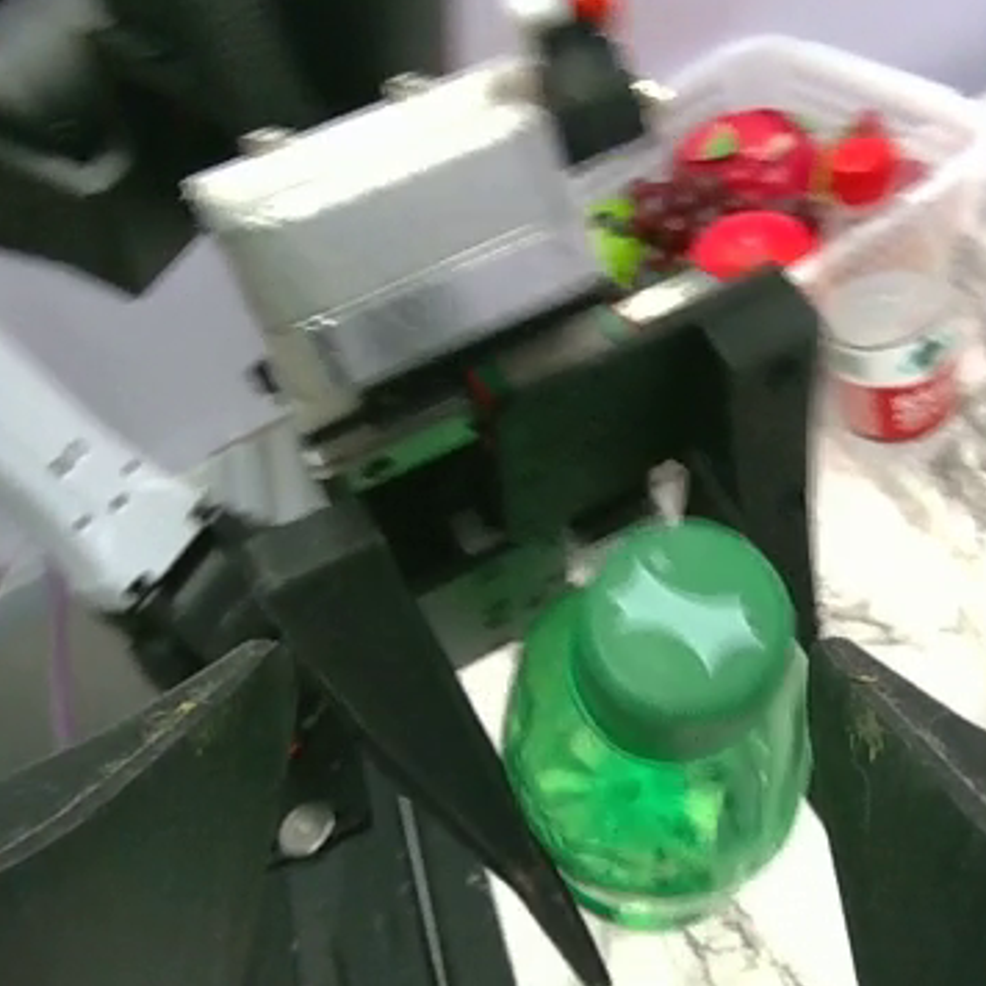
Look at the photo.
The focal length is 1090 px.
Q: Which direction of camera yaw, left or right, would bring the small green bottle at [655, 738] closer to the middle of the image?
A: right
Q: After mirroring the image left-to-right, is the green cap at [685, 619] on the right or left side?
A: left
